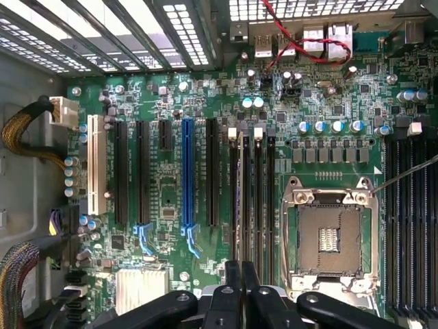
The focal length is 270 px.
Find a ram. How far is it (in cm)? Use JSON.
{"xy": [240, 198], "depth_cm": 22.4}
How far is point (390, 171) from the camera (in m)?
0.210
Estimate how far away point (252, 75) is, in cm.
21.7
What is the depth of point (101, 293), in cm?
24.5
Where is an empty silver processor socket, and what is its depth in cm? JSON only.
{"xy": [331, 236], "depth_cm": 22.0}
